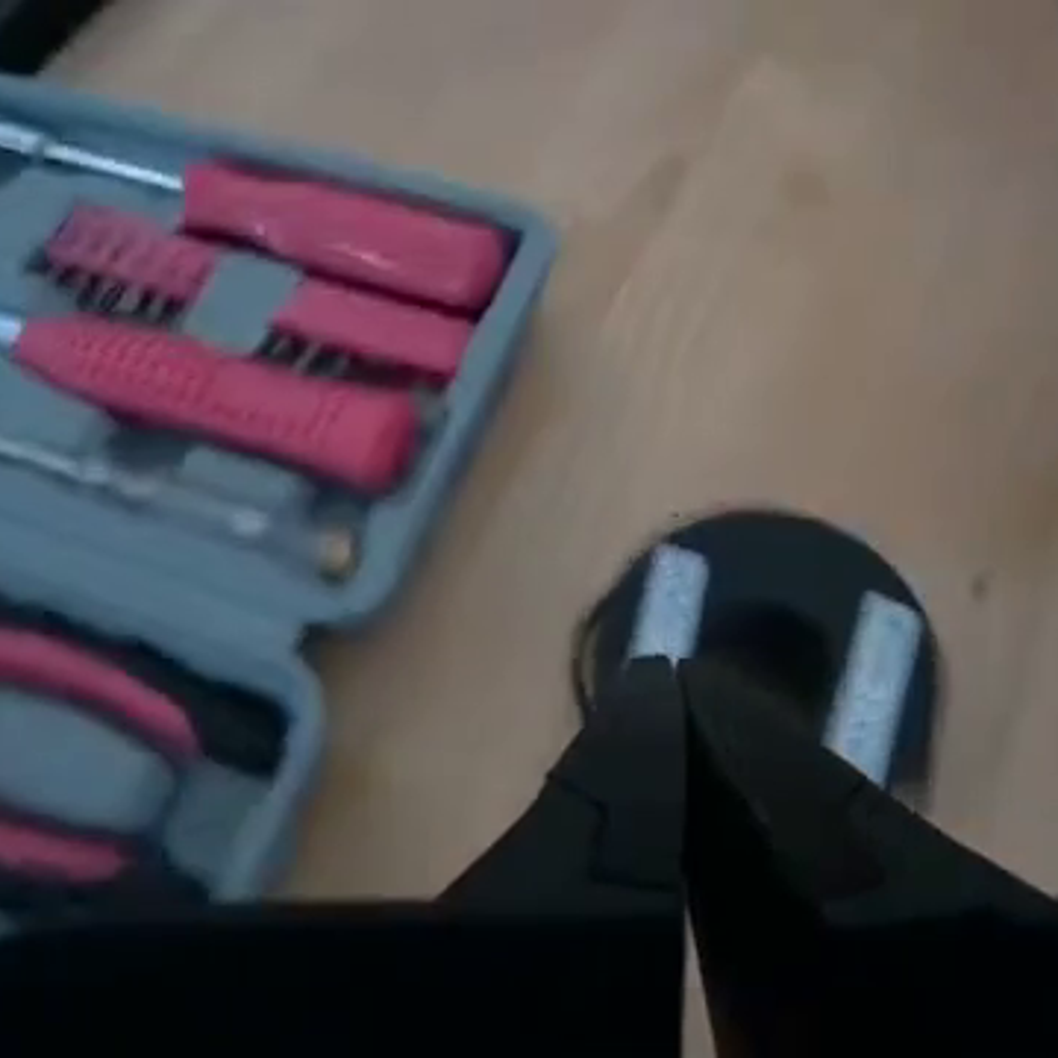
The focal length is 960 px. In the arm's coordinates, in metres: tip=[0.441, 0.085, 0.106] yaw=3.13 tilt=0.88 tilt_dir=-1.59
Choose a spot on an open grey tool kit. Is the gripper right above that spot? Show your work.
Open grey tool kit: at (89, 386)
Going straight down, the gripper lands at: (637, 879)
Offset right in the image ~ -0.132 m
Offset up in the image ~ 0.108 m
Image right, in the arm's axes = (cos(yaw), sin(yaw)) = (cos(3.13), sin(3.13)) = (-1.000, 0.012)
Image up, in the arm's axes = (-sin(yaw), cos(yaw)) = (-0.012, -1.000)
Move = offset right * image right + offset up * image up = -0.132 * (-1.000, 0.012) + 0.108 * (-0.012, -1.000) = (0.131, -0.110) m
Goal = tip + move = (0.441, 0.085) + (0.131, -0.110) = (0.572, -0.025) m
Distance to move = sqrt(0.131**2 + (-0.110)**2) = 0.171 m
Lined up (within 0.02 m)? 0.171 >= 0.02, so no
